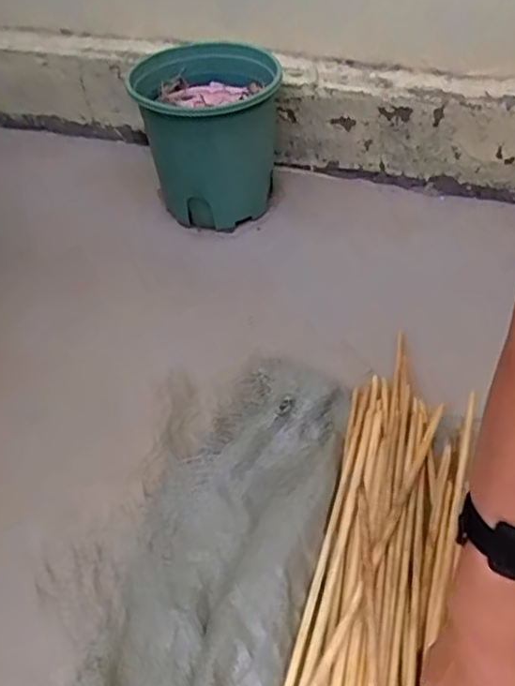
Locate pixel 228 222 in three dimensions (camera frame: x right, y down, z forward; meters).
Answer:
(-0.046, -0.192, 1.019)

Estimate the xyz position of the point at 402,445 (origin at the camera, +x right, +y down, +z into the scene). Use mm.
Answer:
(156, 110, 694)

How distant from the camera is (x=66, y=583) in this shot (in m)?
0.637

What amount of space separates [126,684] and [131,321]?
539mm

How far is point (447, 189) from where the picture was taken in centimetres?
104.3

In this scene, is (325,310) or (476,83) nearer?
(476,83)

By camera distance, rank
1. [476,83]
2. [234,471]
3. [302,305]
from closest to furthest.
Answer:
[234,471]
[476,83]
[302,305]

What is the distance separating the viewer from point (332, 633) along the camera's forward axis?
56.3 centimetres

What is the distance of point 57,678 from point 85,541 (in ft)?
0.396

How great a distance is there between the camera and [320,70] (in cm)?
103.7

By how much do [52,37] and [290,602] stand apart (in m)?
1.061

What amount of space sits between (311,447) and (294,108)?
1.963ft

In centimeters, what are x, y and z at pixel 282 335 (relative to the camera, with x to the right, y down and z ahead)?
(4.4, -1.3, 110.7)

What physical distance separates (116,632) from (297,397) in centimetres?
29.3

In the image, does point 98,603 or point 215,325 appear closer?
point 98,603

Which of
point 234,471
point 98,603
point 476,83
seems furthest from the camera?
point 476,83

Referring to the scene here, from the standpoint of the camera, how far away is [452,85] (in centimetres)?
97.2

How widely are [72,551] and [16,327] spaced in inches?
15.75

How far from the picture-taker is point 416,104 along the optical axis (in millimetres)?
976

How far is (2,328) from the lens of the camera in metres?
0.945

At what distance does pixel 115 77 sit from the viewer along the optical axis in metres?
1.155

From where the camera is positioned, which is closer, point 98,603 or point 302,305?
point 98,603

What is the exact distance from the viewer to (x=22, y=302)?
96.8cm
